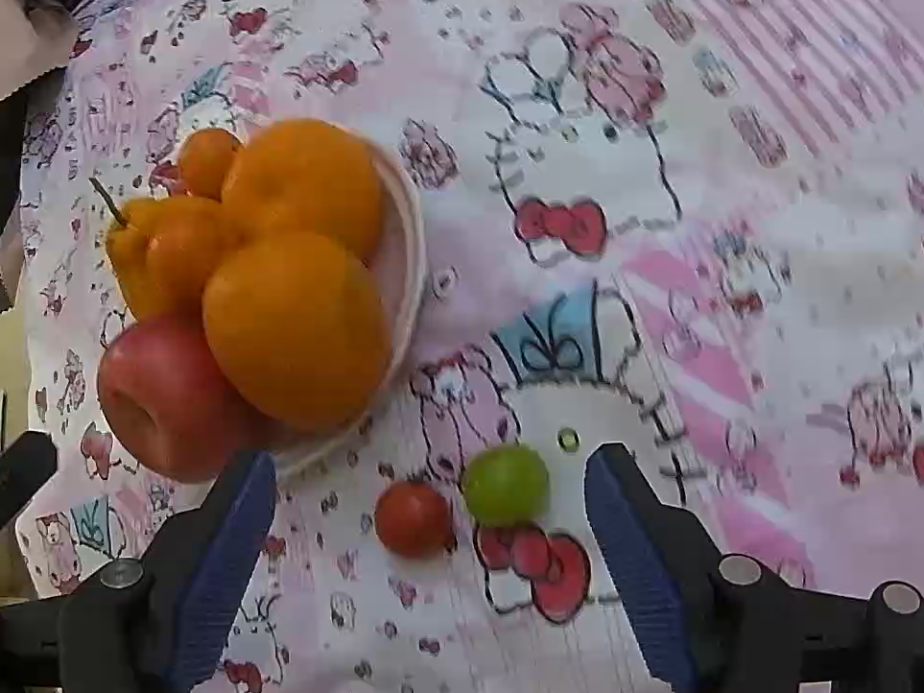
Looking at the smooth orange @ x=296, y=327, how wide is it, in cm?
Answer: I'd put it at 6.9 centimeters.
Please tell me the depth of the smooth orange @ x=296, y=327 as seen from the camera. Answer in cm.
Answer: The smooth orange @ x=296, y=327 sits about 21.4 centimeters away.
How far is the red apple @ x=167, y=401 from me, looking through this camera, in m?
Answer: Roughly 0.229 meters from the viewpoint.
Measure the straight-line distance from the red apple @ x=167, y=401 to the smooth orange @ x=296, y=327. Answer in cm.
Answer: I get 7.0 centimeters.
